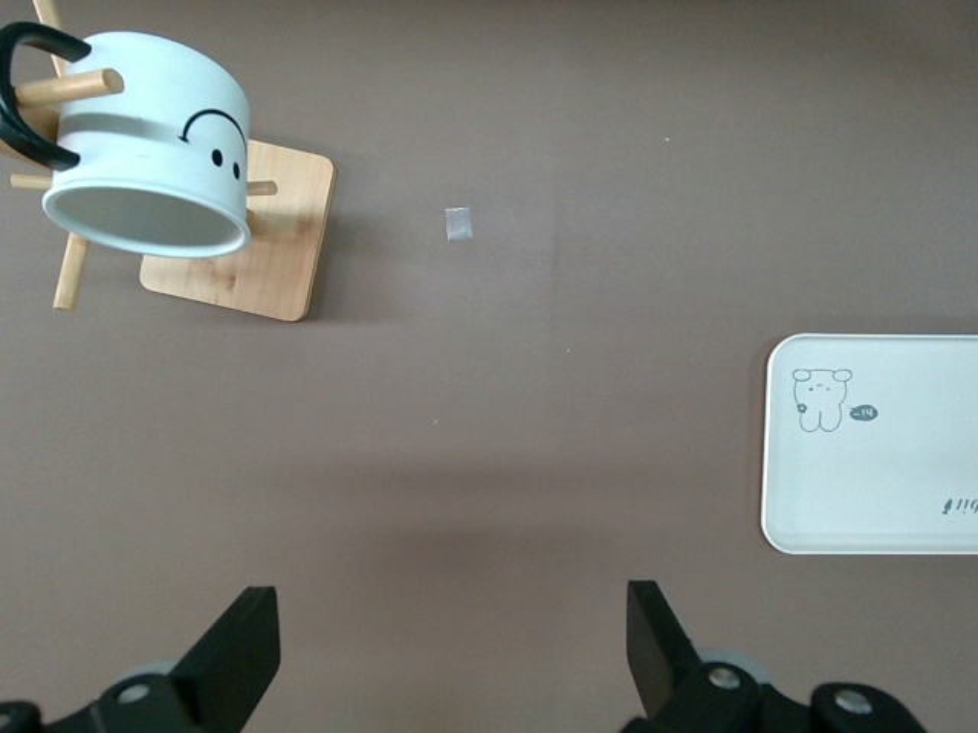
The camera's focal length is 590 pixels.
From the end effector fingertips to the cup it is ten inches.
